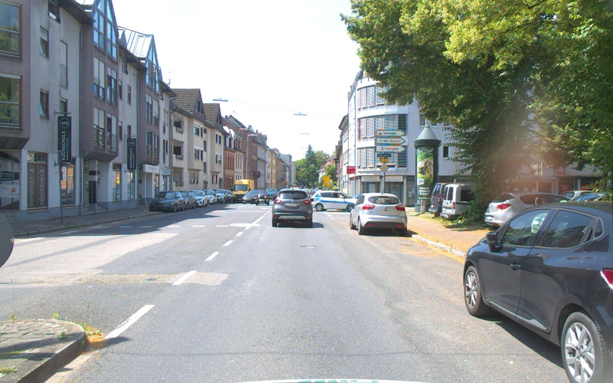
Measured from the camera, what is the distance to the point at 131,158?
37.7 m

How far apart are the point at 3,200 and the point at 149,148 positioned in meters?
20.3

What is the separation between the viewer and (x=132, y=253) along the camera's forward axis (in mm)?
12614

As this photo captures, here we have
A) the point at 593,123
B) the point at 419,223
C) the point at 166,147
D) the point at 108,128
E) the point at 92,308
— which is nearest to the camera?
the point at 92,308

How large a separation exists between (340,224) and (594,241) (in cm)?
1998

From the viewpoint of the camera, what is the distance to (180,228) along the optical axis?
69.0ft

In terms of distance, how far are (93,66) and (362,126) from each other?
26.8 m

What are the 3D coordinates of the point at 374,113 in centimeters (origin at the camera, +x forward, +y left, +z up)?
(4829, -595, 666)

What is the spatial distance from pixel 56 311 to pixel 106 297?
2.69ft

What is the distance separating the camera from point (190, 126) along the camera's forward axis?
198ft

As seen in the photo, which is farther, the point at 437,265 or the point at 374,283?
the point at 437,265

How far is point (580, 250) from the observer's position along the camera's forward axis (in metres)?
4.28

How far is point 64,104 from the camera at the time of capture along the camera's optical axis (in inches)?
1075

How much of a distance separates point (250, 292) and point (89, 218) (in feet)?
73.5

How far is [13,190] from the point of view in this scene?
22398 mm

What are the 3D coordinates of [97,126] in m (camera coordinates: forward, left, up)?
(30.41, 12.65, 3.45)

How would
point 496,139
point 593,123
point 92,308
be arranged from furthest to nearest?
point 496,139 > point 593,123 > point 92,308

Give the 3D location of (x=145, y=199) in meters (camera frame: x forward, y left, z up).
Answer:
(43.56, 14.03, -0.85)

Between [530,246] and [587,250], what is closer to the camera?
[587,250]

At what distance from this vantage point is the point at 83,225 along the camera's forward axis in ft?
75.3

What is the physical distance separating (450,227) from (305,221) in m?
5.96

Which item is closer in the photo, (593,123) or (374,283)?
(374,283)

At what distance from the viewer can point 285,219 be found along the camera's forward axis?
21.2 meters
